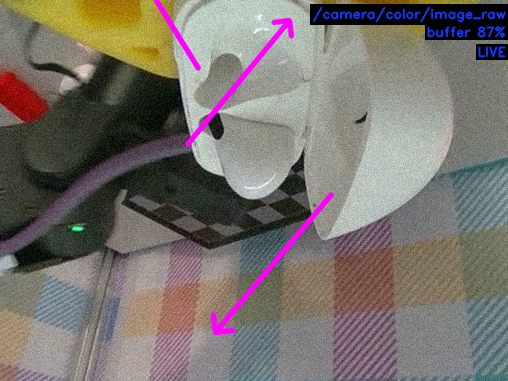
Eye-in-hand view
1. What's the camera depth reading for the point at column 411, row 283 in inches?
24.5in
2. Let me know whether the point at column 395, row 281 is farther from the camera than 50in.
no
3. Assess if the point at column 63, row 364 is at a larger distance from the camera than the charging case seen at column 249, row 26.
yes
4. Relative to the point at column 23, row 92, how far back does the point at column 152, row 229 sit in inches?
12.1in
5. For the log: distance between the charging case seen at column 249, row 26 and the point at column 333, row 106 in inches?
0.7in
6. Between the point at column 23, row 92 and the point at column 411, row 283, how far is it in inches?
20.7in
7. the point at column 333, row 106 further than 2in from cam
yes
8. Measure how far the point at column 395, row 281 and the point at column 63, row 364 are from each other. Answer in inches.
25.2in
